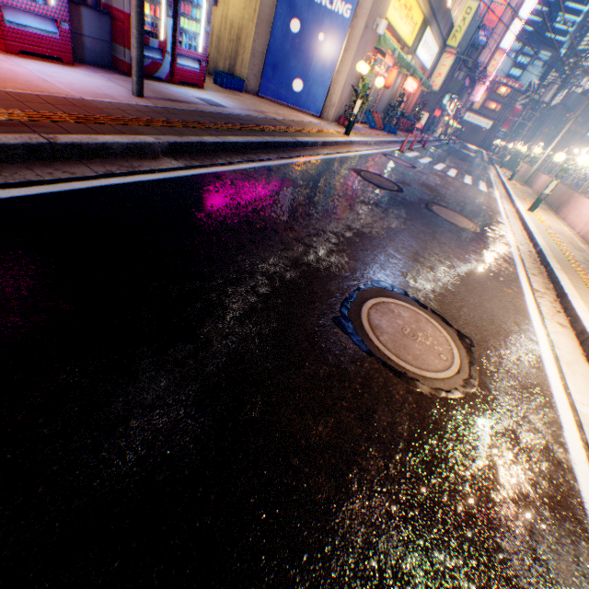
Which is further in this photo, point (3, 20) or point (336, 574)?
point (3, 20)

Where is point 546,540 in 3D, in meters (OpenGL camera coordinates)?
(1.50, -1.47, -1.75)

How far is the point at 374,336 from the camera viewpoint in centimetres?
272

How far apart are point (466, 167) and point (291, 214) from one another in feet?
68.8

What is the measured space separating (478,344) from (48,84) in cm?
714

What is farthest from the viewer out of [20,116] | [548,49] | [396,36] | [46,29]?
[548,49]

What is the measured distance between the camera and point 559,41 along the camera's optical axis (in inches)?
2923

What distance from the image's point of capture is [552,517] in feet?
6.18

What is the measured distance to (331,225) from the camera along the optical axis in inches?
176

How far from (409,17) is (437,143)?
2028cm

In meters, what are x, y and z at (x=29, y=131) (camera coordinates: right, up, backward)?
(-2.87, 1.77, -3.20)

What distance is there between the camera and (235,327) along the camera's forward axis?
2.26m

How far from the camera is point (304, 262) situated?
3.34m

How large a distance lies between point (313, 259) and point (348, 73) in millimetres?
11812

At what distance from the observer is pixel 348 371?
2.29 meters

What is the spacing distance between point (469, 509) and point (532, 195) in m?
21.0

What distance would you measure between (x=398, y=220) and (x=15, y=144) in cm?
556

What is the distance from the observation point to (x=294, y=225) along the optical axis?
13.3ft

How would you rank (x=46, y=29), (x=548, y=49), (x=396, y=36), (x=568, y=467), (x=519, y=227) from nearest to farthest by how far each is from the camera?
1. (x=568, y=467)
2. (x=46, y=29)
3. (x=519, y=227)
4. (x=396, y=36)
5. (x=548, y=49)

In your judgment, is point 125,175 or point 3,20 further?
point 3,20

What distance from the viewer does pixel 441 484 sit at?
181 centimetres

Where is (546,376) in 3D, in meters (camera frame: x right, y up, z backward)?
(2.67, -0.87, -3.13)

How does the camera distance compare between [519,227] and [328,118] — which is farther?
[328,118]
